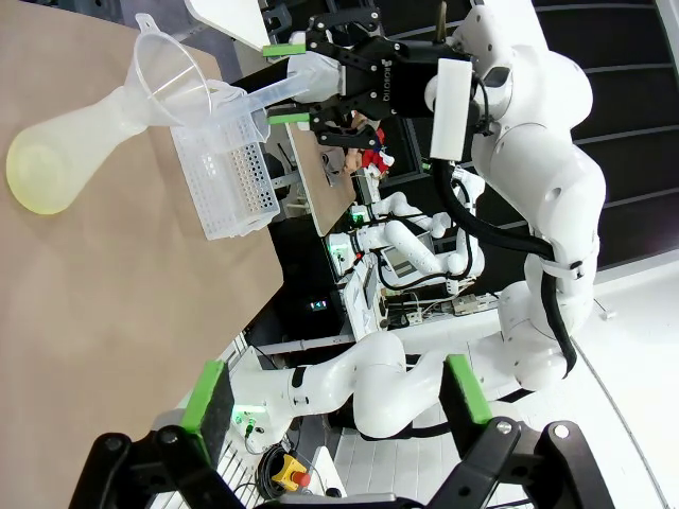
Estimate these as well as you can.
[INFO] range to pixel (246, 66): 3.2 m
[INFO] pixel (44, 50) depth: 0.3 m
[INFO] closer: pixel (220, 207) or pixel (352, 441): Pixel (220, 207)
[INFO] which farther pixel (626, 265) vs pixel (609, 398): Pixel (626, 265)
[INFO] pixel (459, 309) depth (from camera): 4.5 m
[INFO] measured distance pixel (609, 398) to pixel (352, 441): 2.4 m
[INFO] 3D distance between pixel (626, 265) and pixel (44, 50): 5.6 m
